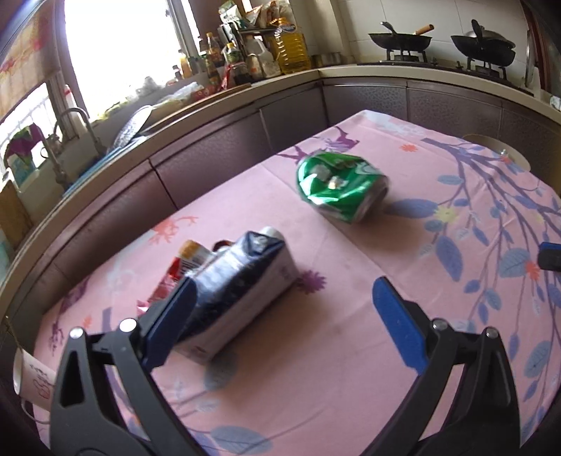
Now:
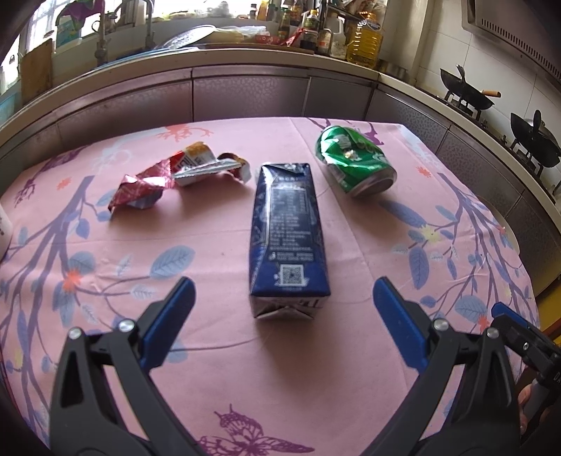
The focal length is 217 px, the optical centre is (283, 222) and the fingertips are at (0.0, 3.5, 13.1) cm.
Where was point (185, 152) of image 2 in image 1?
[180, 257]
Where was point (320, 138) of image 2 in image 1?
[298, 179]
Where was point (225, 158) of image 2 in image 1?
[220, 248]
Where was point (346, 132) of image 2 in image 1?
[319, 160]
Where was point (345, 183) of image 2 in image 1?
[344, 217]
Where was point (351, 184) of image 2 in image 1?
[350, 213]
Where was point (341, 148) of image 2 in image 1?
[323, 181]
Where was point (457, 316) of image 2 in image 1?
[504, 282]
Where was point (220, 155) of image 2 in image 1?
[214, 246]
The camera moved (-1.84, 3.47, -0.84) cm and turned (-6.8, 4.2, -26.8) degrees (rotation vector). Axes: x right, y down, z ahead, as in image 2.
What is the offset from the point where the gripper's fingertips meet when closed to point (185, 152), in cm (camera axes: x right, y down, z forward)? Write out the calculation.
Same point in image 1: (180, 257)
Lens distortion: too large to triangulate
Depth ≈ 22.4 cm
Right of the camera ≈ -11.4 cm
Down from the camera ≈ -8.1 cm
Offset = (right, down, depth) − fingertips = (-11.4, -8.1, 22.4) − (0.0, 3.5, 13.1) = (-11.4, -11.6, 9.3) cm
Between the fingers? no
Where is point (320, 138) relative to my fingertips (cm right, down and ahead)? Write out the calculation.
Same point in image 1: (298, 179)
Lens distortion: too large to triangulate
Depth ≈ 24.8 cm
Right of the camera ≈ 4.5 cm
Down from the camera ≈ -10.2 cm
Offset = (right, down, depth) − fingertips = (4.5, -10.2, 24.8) − (0.0, 3.5, 13.1) = (4.5, -13.7, 11.7) cm
Between the fingers? no
